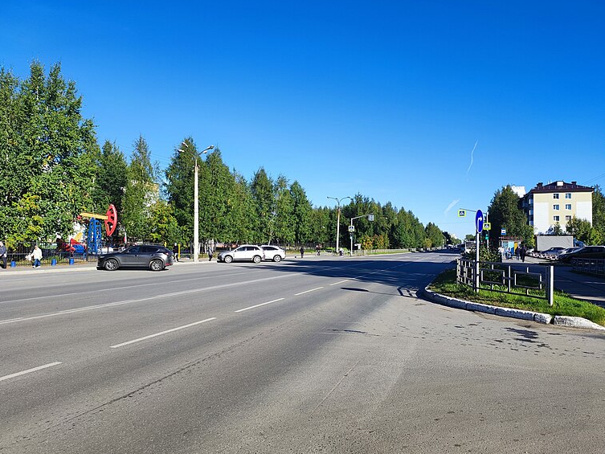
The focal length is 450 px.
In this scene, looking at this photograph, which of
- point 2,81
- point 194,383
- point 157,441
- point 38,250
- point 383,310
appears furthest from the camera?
point 2,81

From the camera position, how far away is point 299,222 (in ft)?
251

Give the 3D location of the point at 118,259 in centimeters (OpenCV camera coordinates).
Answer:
(-1260, 227, 3125)

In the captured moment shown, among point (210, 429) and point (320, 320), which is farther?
point (320, 320)

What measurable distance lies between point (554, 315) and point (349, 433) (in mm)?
8566

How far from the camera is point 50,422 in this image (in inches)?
165

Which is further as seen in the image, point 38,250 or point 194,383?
point 38,250

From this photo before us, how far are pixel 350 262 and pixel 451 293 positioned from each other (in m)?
30.0

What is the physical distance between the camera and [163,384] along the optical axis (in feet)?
17.6

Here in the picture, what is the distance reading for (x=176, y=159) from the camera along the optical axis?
60.3m

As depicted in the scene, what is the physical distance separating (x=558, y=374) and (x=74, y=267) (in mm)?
31269

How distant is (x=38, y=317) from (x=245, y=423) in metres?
7.84

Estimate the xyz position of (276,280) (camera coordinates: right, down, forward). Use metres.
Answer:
(-1.22, 2.57, 21.66)

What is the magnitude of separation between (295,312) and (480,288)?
7120 mm

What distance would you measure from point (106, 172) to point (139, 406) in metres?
62.6

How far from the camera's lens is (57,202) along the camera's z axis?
3461 centimetres

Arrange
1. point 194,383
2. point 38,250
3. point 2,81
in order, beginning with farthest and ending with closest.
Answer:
1. point 2,81
2. point 38,250
3. point 194,383

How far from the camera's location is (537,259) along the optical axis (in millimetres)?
61899

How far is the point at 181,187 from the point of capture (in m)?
56.5

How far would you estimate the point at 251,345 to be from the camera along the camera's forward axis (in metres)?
7.50

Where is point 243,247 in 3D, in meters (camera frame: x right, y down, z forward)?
(-6.00, 2.12, 45.92)

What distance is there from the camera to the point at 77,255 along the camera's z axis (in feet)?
129

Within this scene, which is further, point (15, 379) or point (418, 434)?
point (15, 379)
